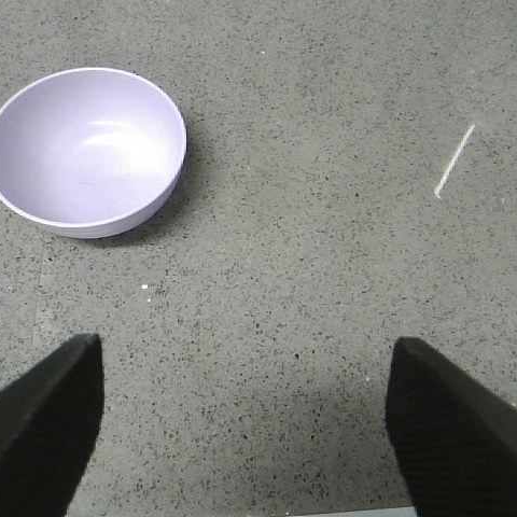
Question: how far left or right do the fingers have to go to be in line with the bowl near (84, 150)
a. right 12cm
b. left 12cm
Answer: b

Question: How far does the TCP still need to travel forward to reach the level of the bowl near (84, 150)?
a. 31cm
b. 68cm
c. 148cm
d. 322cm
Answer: a

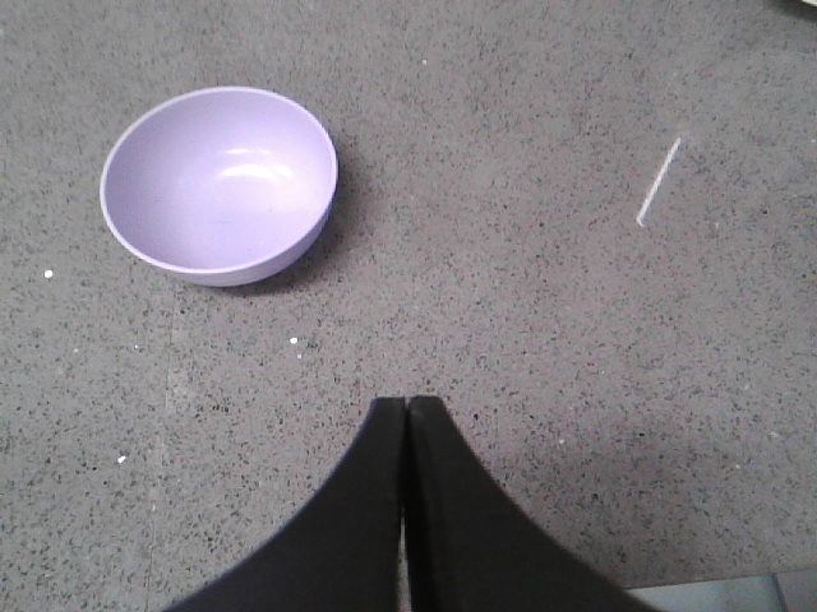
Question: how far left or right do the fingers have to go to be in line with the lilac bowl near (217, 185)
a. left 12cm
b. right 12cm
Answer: a

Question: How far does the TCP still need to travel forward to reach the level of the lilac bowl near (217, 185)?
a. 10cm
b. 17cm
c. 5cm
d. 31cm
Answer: d

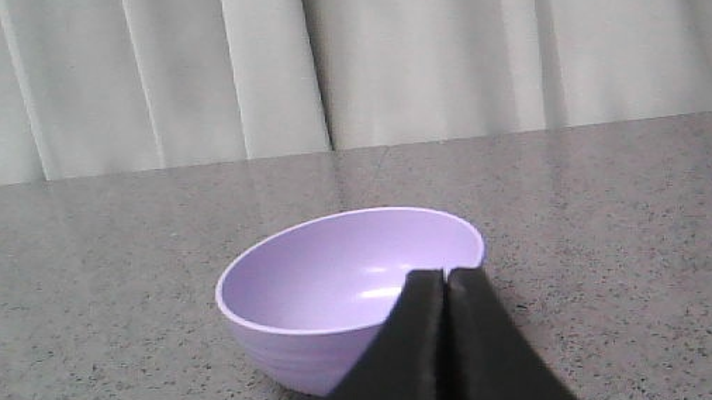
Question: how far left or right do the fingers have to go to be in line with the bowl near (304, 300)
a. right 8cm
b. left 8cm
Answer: b

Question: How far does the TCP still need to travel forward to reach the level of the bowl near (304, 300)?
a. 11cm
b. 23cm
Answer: b

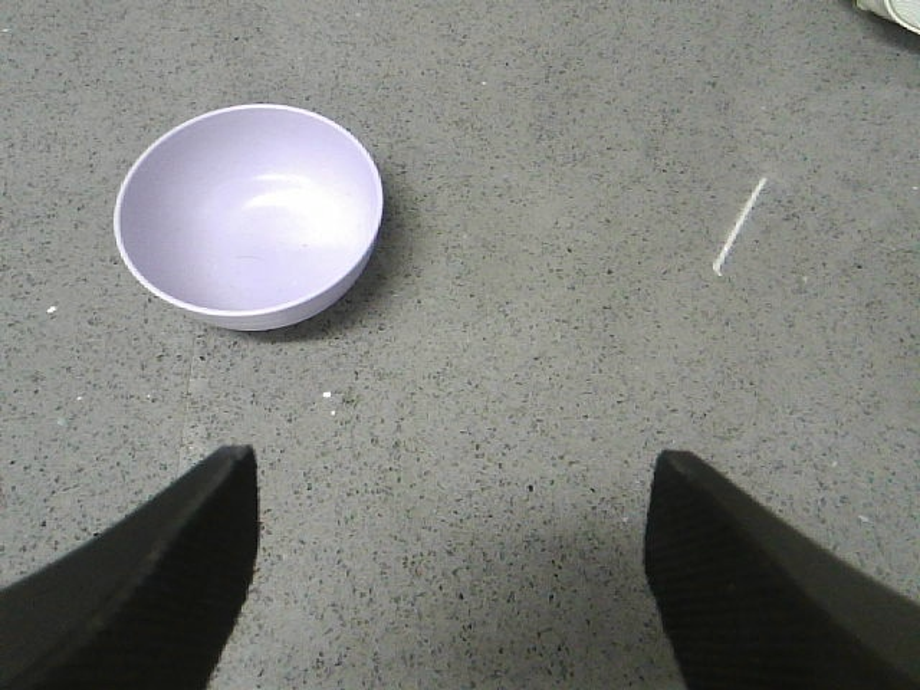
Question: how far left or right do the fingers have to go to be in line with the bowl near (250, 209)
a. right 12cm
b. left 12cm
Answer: b

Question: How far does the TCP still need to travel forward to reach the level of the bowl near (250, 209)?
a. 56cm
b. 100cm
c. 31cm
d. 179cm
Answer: c

